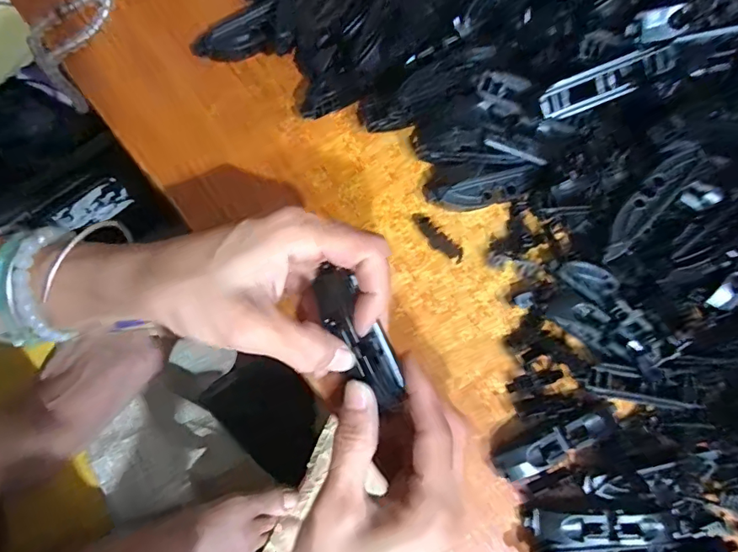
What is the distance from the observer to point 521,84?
11.19 inches

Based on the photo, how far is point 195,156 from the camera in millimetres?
287

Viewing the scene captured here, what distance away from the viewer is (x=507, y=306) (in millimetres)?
291

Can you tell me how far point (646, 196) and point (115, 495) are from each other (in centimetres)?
48.5

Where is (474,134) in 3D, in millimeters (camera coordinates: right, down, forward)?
(63, -85, 282)

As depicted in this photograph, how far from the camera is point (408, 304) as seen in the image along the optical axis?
0.932 ft

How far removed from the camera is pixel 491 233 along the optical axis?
300mm

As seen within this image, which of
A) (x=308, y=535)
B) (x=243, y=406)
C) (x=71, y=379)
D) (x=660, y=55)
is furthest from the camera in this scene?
(x=243, y=406)

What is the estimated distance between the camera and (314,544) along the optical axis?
19.6 cm

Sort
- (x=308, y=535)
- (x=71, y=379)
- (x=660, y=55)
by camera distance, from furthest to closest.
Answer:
(x=71, y=379) > (x=660, y=55) > (x=308, y=535)

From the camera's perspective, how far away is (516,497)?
0.268 metres

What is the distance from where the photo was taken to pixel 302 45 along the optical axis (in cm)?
28.8

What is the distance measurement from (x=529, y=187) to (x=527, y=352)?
0.102m

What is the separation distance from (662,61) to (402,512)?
10.94 inches

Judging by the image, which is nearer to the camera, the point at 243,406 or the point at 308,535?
the point at 308,535

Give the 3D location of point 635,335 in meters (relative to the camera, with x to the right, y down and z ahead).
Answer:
(0.155, 0.035, 0.274)

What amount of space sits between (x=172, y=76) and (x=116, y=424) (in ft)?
1.042

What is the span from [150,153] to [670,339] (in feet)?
1.066

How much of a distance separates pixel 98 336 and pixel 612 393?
0.415m

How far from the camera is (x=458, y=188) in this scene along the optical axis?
11.19 inches

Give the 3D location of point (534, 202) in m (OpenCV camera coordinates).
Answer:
(0.103, -0.046, 0.293)

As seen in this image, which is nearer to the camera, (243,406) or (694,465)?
(694,465)

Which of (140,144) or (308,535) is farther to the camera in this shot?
(140,144)
